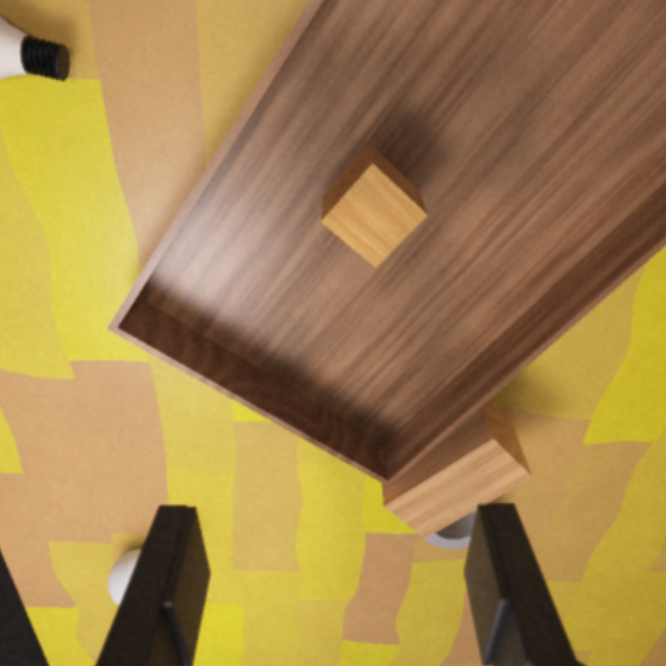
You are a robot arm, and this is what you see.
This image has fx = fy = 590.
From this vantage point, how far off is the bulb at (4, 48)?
Around 241mm
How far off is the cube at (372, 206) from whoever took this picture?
Around 254mm
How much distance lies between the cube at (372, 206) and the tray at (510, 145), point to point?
Around 73mm
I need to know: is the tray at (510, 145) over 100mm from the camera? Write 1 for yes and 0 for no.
1
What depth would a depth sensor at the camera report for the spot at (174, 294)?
Around 313mm
